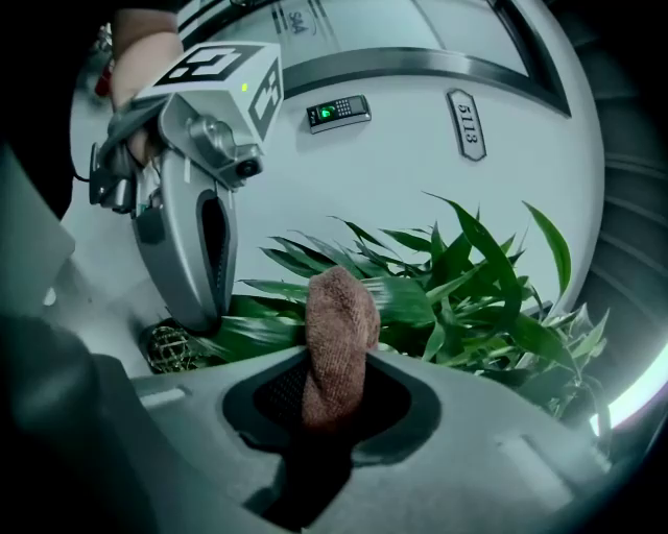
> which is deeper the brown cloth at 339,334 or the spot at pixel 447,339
spot at pixel 447,339
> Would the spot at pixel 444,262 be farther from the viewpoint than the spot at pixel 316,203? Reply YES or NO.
NO
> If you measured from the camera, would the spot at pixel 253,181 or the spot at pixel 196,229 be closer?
spot at pixel 196,229
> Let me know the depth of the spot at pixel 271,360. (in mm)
75
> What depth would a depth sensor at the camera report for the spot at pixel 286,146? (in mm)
433
